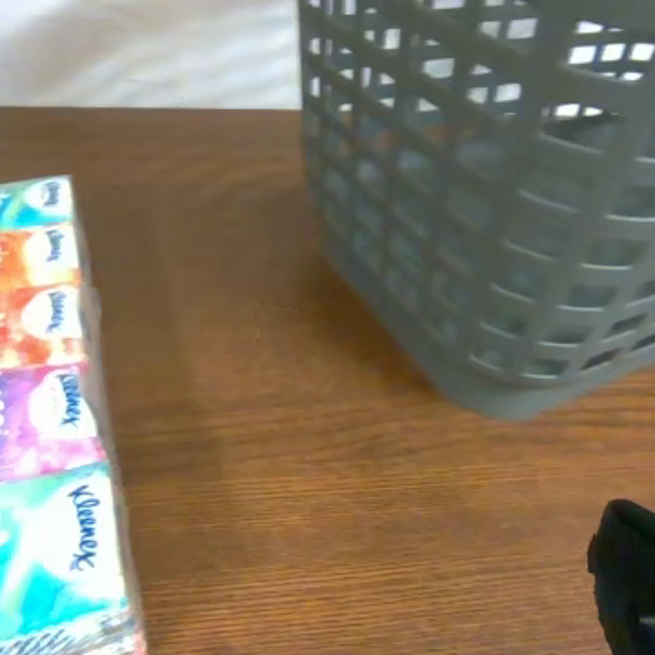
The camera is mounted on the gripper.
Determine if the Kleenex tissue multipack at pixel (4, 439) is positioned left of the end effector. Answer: Yes
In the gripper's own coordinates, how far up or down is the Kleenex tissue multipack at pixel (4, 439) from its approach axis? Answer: 5.5 centimeters down
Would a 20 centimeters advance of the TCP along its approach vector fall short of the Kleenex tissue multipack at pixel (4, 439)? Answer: No
